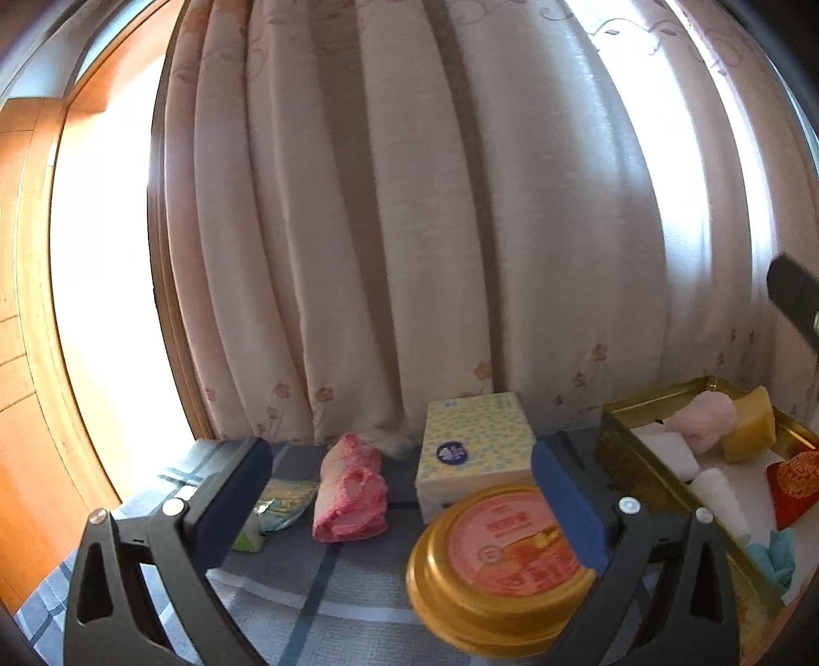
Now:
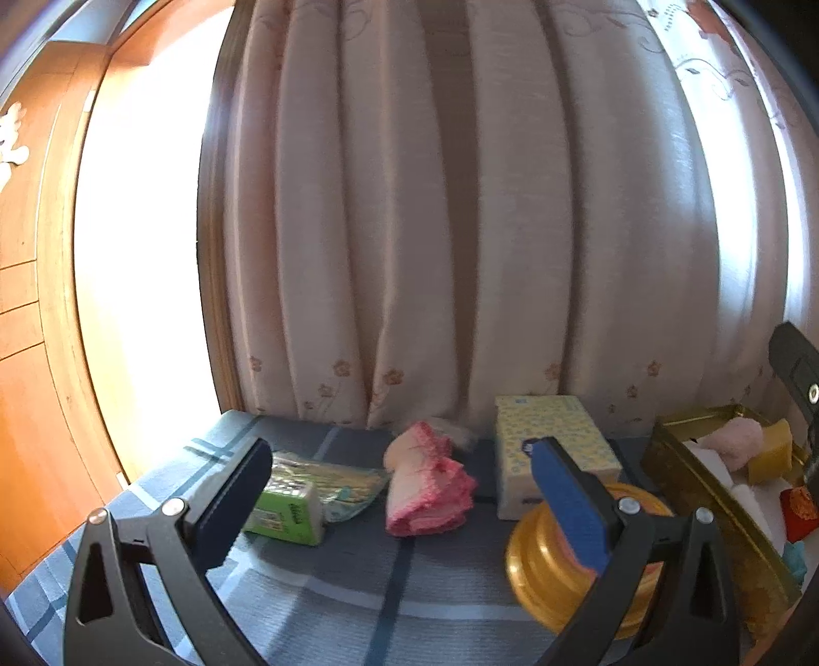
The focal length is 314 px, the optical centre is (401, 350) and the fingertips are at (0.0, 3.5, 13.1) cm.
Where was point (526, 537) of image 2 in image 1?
[424, 543]
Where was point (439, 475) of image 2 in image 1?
[354, 483]
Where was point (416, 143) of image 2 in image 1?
[309, 171]
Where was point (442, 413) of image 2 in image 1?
[379, 424]
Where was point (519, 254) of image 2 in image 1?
[424, 260]
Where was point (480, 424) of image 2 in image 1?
[417, 432]
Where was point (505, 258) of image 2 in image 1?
[411, 266]
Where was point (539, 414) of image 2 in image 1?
[465, 415]
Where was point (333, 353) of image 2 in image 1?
[272, 377]
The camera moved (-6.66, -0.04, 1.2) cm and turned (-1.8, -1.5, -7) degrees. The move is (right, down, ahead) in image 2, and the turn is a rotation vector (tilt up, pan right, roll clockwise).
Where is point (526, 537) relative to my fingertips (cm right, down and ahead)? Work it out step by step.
In image 1: (424, 543)
Lens distortion: too large to triangulate
Estimated depth ≈ 14.2 cm
Right of the camera ≈ 7.0 cm
Down from the camera ≈ 10.4 cm
Offset = (right, down, depth) - fingertips = (7.0, 10.4, 14.2) - (0.0, 3.5, 13.1) = (7.0, 6.9, 1.1) cm
Is that point where the fingertips would close? no
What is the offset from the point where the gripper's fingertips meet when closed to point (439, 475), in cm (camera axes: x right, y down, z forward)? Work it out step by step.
In image 1: (354, 483)
Lens distortion: too large to triangulate
Estimated depth ≈ 20.2 cm
Right of the camera ≈ 2.7 cm
Down from the camera ≈ 8.6 cm
Offset = (right, down, depth) - fingertips = (2.7, 8.6, 20.2) - (0.0, 3.5, 13.1) = (2.7, 5.1, 7.1) cm
Is that point where the fingertips would close? no
